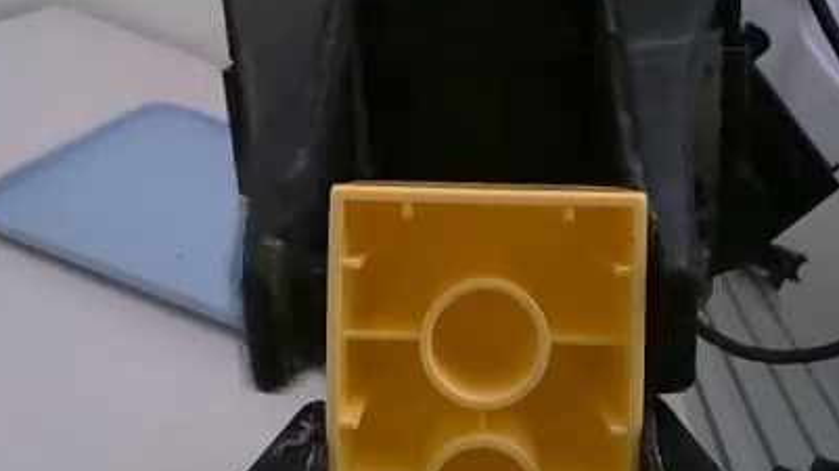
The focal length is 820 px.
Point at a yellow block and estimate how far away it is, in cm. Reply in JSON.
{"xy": [482, 302], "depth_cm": 8.4}
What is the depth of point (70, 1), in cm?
86.8
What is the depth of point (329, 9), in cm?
12.6
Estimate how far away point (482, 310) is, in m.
0.09
